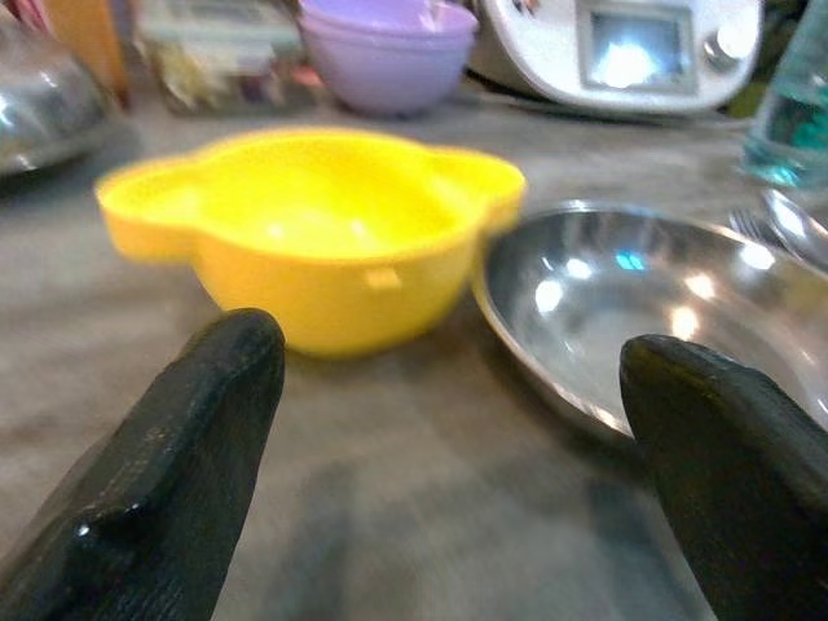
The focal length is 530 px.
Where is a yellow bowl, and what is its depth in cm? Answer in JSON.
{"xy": [343, 232], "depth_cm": 22.8}
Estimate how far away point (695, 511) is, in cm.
7.8
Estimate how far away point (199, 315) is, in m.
0.202
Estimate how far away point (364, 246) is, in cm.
22.5
